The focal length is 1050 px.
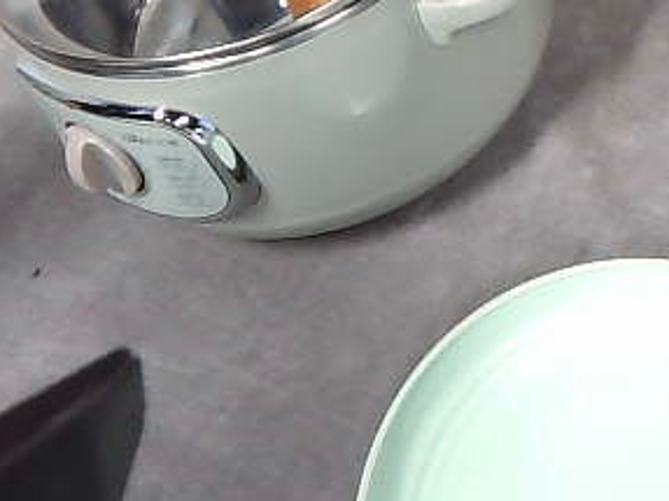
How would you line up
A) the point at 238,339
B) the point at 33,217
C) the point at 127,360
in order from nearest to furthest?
the point at 127,360 < the point at 238,339 < the point at 33,217

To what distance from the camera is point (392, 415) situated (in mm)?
418

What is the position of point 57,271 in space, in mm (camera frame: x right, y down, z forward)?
(-136, 9, 559)

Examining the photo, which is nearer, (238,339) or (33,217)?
(238,339)

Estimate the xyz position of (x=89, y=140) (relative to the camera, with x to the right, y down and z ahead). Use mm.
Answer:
(-99, -46, 449)

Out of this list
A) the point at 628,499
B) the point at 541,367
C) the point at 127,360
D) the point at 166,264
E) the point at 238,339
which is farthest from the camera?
the point at 166,264

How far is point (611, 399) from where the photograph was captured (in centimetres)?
40.9

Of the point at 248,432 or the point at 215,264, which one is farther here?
the point at 215,264

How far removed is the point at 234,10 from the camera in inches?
22.32

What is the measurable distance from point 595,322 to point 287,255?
159 millimetres

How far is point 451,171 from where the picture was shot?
1.567 ft

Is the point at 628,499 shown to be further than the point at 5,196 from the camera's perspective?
No

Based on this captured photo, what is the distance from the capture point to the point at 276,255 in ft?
1.696

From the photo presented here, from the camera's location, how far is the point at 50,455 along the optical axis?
0.355 ft

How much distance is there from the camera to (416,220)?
0.498 meters

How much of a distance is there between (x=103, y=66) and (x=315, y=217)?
10.9 cm

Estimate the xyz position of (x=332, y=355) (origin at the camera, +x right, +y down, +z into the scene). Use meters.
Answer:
(0.000, 0.046, 0.476)

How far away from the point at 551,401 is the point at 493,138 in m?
0.147

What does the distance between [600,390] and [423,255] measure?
0.111 metres

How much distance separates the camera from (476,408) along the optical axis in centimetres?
42.3

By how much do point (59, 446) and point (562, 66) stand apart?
44.6cm

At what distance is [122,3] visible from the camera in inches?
20.90

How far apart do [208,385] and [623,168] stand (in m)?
0.210
